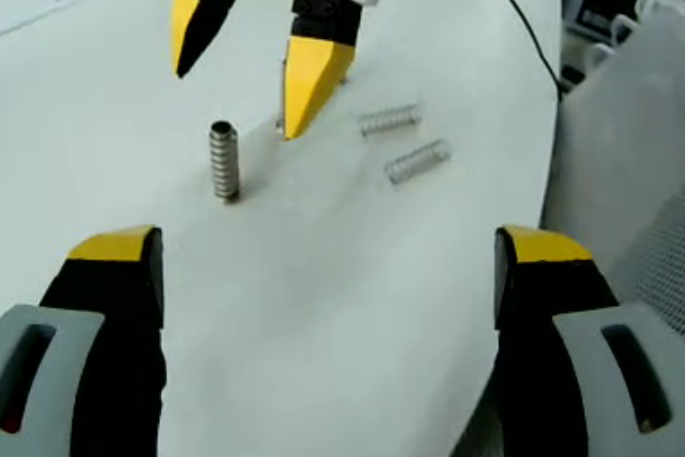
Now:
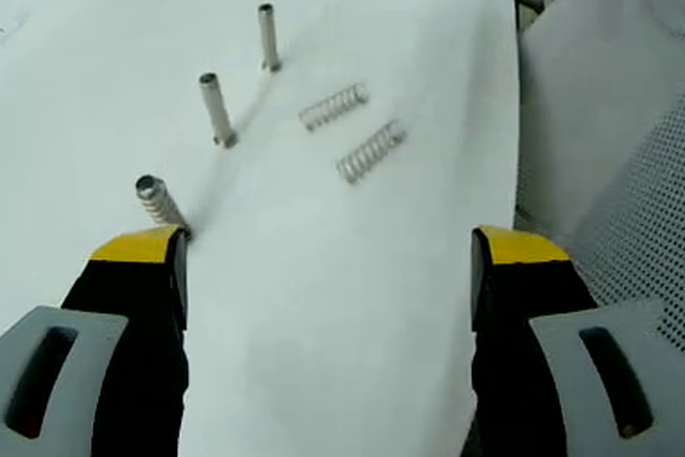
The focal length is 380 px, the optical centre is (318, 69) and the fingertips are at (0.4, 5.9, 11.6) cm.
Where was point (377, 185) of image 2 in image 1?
[419, 192]
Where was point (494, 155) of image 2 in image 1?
[524, 180]
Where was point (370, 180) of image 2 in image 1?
[412, 186]
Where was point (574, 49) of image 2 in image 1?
[605, 116]
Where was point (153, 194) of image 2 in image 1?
[225, 139]
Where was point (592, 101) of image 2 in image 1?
[615, 156]
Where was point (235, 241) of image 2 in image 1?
[277, 219]
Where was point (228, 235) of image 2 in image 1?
[271, 212]
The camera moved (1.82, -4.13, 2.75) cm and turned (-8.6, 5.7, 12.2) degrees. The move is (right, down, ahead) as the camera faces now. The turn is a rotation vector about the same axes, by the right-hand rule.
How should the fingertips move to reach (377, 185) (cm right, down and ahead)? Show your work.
Same point in image 1: (419, 192)
Lens distortion: small
With the camera's turn undone = (419, 192) rotated by (8.6, -5.7, -12.2) degrees = (394, 111)
Shift in y = 111 - 185 = -74 px
Pixels from centre = 111 - 69 = 42 px
Depth = (focal length * move down - pixels from centre * move ahead) / shift = (380 * (-4.13) - 42 * 2.75) / (-74) = (-1569.4 - 115.5) / (-74) = -1684.9 / (-74) = 22.8 cm
Right of the camera ~ 3.7 cm
Down from the camera ~ 7.3 cm
From the fingertips = (right, down, depth) - fingertips = (3.7, 7.3, 22.8) - (0.4, 5.9, 11.6) = (3.3, 1.4, 11.2) cm
Between the fingers? no
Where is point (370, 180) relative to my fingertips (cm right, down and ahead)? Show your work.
Same point in image 1: (412, 186)
Lens distortion: small
With the camera's turn undone = (412, 186) rotated by (8.6, -5.7, -12.2) degrees = (386, 107)
Shift in y = 107 - 180 = -73 px
Pixels from centre = 107 - 69 = 38 px
Depth = (focal length * move down - pixels from centre * move ahead) / shift = (380 * (-4.13) - 38 * 2.75) / (-73) = (-1569.4 - 104.5) / (-73) = -1673.9 / (-73) = 22.9 cm
Right of the camera ~ 3.2 cm
Down from the camera ~ 6.9 cm
From the fingertips = (right, down, depth) - fingertips = (3.2, 6.9, 22.9) - (0.4, 5.9, 11.6) = (2.8, 1.0, 11.3) cm
Between the fingers? no
